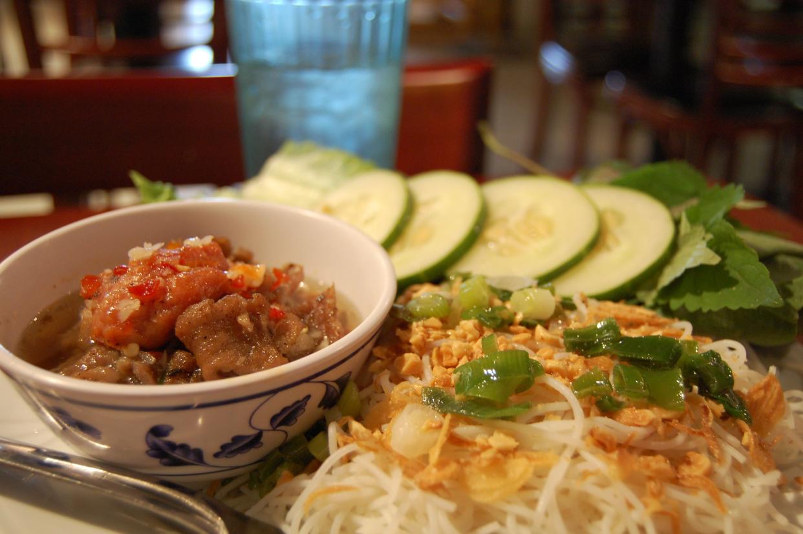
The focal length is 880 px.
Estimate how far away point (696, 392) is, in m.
0.231
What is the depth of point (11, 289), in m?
0.234
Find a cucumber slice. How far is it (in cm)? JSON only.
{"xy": [531, 229], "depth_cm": 30.2}
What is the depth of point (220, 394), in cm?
19.9
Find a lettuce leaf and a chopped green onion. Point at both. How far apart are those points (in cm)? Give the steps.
Lettuce leaf: pixel (302, 173), depth ~ 37.6 cm
Chopped green onion: pixel (470, 405), depth ~ 22.0 cm
Offset across the image ~ 9.5 cm
Depth offset = 37.6 - 22.0 = 15.6 cm
Distance = sqrt(offset across the image**2 + depth offset**2) = sqrt(9.5**2 + 15.6**2) = 18.3 cm
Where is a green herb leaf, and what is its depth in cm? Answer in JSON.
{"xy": [723, 278], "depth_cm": 27.6}
